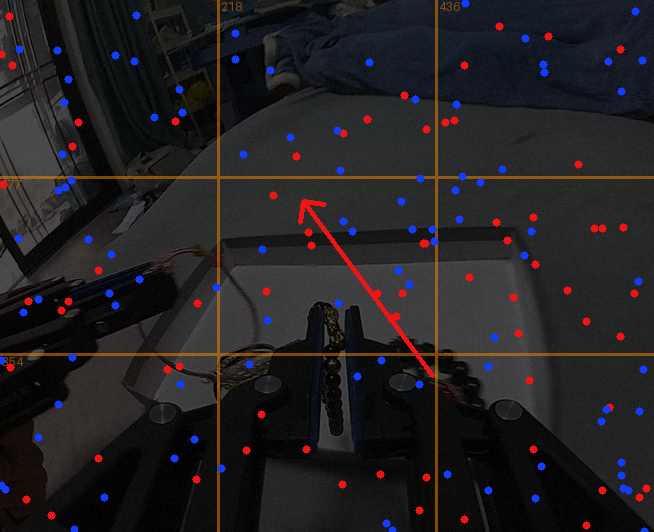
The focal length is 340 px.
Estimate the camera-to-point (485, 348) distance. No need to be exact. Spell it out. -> Twenty-two centimetres
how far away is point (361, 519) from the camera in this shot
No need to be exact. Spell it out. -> Fifteen centimetres
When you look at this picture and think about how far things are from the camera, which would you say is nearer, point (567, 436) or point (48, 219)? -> Point (567, 436)
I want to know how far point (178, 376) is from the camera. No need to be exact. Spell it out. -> Twenty-six centimetres
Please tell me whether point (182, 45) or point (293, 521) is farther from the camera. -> Point (182, 45)
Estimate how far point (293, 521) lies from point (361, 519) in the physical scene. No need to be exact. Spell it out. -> Four centimetres
